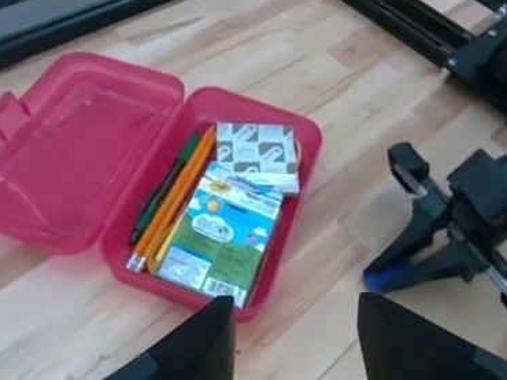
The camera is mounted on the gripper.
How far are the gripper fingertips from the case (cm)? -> 35 cm
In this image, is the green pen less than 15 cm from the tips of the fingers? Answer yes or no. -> no
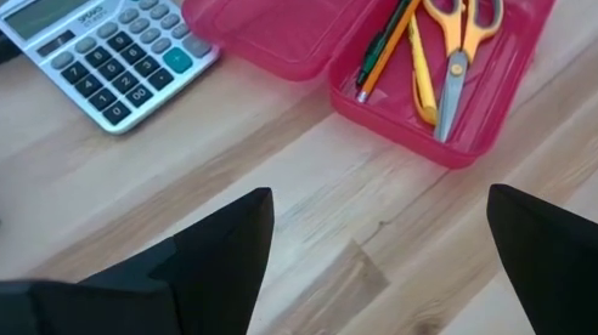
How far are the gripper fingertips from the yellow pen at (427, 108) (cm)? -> 22 cm
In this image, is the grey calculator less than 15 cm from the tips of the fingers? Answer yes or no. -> no
